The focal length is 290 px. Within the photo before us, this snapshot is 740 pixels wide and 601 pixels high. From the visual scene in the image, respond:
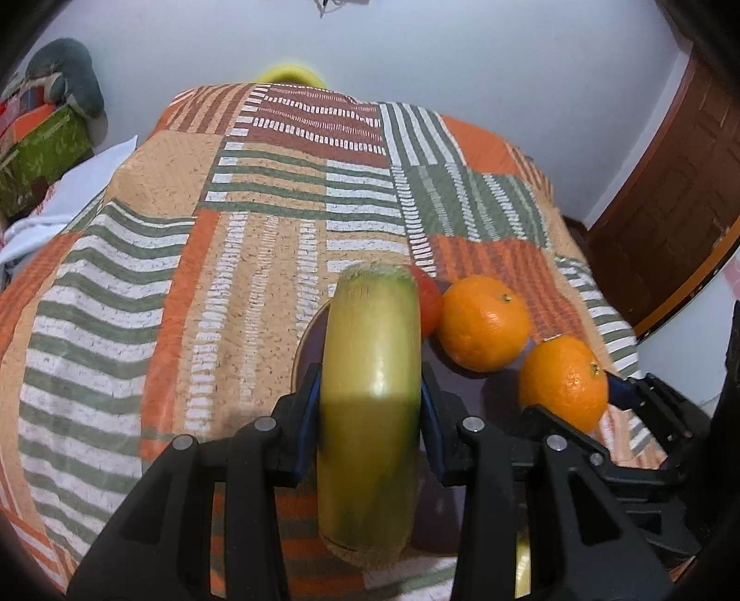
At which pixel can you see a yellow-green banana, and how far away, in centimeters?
(370, 416), 8.3 centimeters

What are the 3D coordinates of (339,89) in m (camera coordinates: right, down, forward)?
(-0.123, -0.821, 0.893)

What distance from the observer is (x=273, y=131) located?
276 mm

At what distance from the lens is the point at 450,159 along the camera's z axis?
337 millimetres

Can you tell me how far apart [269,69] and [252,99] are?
801 mm

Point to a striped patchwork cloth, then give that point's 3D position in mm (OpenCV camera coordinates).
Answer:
(185, 278), at (-130, -14, 168)

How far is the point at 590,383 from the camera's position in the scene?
4.37 inches

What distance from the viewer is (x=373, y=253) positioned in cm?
24.1

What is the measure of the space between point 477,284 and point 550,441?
0.410ft

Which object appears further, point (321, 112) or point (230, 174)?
point (321, 112)

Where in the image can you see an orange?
(484, 324)

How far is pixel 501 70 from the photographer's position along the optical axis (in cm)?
83.0

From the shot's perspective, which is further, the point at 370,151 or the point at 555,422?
the point at 370,151

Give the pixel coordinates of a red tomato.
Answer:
(428, 301)

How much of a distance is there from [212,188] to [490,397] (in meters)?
0.295

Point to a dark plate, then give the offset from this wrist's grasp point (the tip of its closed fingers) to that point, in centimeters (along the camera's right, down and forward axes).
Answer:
(308, 342), offset (-3.4, -1.1, 2.0)

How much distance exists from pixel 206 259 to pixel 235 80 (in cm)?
106.9

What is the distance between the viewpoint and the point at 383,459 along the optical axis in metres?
0.081

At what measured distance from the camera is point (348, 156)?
1.020 ft

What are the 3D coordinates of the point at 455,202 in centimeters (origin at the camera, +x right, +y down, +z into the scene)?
(9.5, -10.8, 29.8)

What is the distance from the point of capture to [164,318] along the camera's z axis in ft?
0.479

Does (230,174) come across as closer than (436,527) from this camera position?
No

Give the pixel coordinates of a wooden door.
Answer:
(671, 199)
